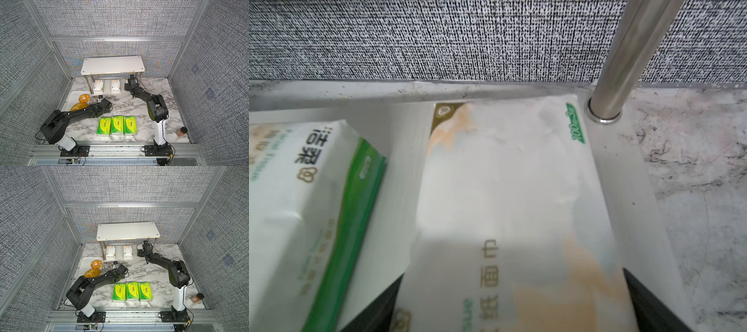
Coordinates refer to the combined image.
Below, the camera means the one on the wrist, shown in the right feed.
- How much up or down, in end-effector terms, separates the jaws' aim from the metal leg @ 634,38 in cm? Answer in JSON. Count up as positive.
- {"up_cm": 9.0}
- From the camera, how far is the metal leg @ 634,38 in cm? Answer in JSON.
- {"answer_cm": 12.2}
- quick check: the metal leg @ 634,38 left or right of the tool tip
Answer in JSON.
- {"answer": "right"}
